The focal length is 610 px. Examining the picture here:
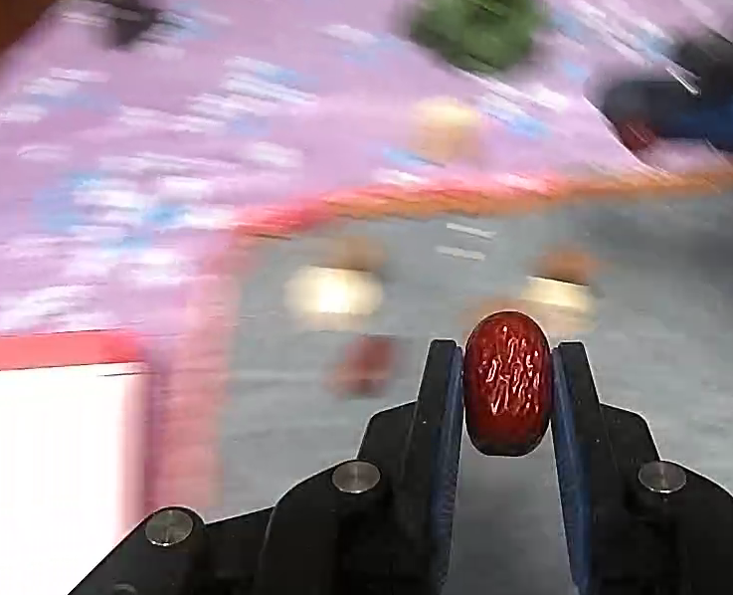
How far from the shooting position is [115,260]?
1.134ft

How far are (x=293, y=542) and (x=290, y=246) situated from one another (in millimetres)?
265

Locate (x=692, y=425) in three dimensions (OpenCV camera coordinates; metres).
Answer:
(0.142, 0.062, 0.244)

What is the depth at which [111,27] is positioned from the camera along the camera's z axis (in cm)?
51.3

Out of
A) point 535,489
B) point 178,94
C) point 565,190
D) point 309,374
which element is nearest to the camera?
point 535,489

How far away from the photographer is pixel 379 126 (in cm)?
41.5

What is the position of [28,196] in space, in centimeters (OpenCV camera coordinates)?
(-24.8, -6.2, 39.1)

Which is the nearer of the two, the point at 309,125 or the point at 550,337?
the point at 550,337

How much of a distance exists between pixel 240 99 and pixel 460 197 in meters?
0.212

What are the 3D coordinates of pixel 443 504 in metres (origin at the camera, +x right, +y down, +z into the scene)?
(0.010, 0.030, 0.084)

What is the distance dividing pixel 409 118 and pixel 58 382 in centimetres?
28.8

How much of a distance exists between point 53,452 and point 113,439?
33 millimetres

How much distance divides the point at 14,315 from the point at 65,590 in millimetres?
171

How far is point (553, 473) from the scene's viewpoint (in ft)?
0.780

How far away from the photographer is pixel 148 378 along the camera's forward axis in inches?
11.34

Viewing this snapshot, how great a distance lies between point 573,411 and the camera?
9.5 cm

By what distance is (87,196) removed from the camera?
1.266 ft

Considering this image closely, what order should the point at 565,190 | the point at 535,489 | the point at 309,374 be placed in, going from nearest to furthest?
the point at 535,489
the point at 309,374
the point at 565,190

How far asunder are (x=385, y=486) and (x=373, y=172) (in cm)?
31.6

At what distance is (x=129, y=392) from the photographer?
0.275m

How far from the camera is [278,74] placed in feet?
1.562

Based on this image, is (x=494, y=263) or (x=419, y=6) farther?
(x=419, y=6)

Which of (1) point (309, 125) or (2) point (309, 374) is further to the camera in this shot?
(1) point (309, 125)
